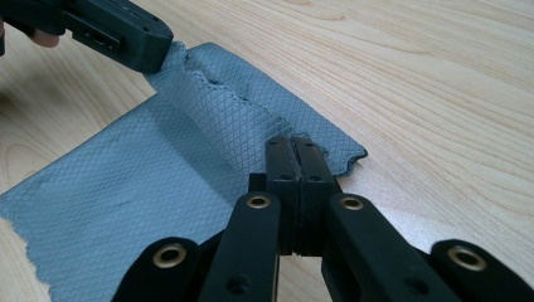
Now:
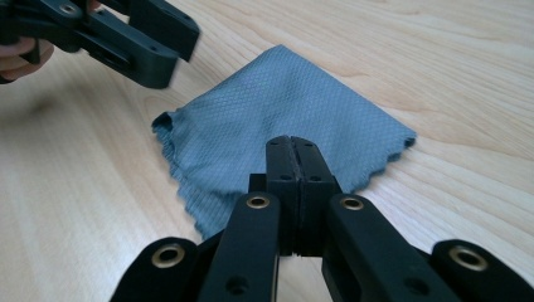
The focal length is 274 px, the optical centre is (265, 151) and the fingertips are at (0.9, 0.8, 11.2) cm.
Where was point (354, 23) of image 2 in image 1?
[270, 33]
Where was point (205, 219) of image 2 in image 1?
out of view
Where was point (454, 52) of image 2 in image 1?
[379, 70]
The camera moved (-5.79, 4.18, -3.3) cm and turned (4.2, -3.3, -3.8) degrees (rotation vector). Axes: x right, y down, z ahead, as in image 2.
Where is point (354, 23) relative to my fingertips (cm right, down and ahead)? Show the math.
In image 1: (270, 33)
Lens distortion: small
With the camera's turn undone = (270, 33) rotated by (-4.2, 3.3, 3.8) degrees = (292, 57)
Shift in x = 292 - 354 = -62 px
Pixels from centre = 292 - 265 = 27 px
Depth = (focal length · move right - pixels from centre · move ahead) / shift = (274 · (-5.79) - 27 · (-3.3)) / (-62) = (-1586.46 - (-89.1)) / (-62) = -1497.36 / (-62) = 24.2 cm
Right of the camera ≈ 7.9 cm
Down from the camera ≈ -11.5 cm
From the fingertips = (right, down, depth) - fingertips = (7.9, -11.5, 24.2) - (0.9, 0.8, 11.2) = (7.0, -12.3, 13.0) cm
Is that point where the fingertips would close? no
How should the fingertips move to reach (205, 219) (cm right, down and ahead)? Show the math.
In image 1: out of view, so can't triangulate
Estimated depth ≈ 13.9 cm
Right of the camera = (x - centre x) · depth / focal length = (205 - 265) · 13.9 / 274 = -3.0 cm
Down from the camera = (y - centre y) · depth / focal length = (219 - 151) · 13.9 / 274 = 3.4 cm
From the fingertips = (right, down, depth) - fingertips = (-3.0, 3.4, 13.9) - (0.9, 0.8, 11.2) = (-3.9, 2.6, 2.7) cm
Is that point where the fingertips would close? no
